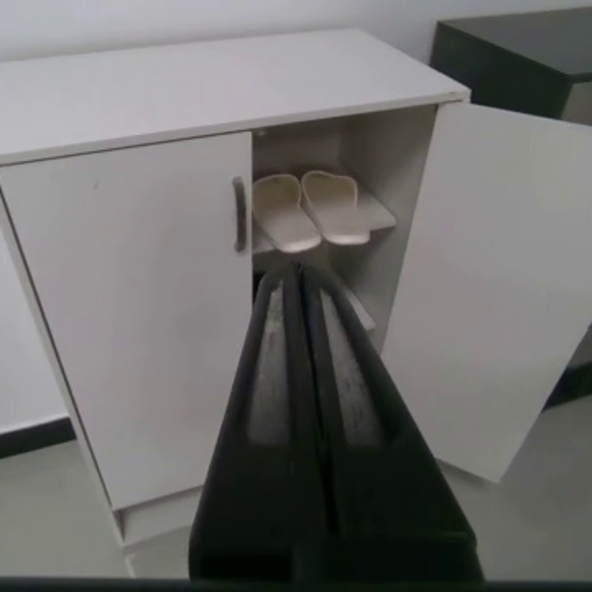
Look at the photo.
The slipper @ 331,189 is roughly 75 millimetres across.
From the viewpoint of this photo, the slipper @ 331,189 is 770 millimetres away.
